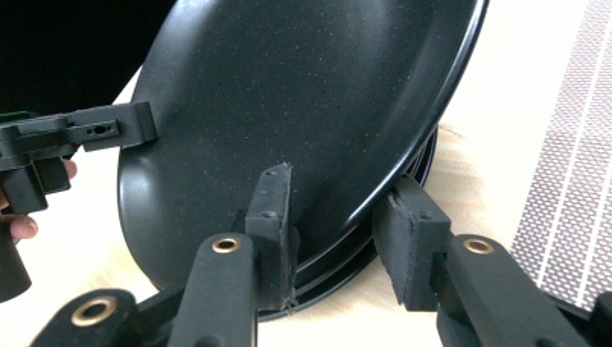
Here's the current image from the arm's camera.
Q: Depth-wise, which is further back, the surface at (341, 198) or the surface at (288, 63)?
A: It's the surface at (288, 63).
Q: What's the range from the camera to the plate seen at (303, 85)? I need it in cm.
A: Around 16.1 centimetres.
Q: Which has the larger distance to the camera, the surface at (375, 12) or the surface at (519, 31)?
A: The surface at (519, 31) is the farther one.
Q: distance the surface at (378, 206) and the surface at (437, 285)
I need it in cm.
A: My estimate is 2.6 centimetres.
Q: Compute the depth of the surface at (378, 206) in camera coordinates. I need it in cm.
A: About 9.1 centimetres.
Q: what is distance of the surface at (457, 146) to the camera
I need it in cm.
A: That's 17.8 centimetres.
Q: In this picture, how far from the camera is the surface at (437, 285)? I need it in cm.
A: Close to 7.2 centimetres.
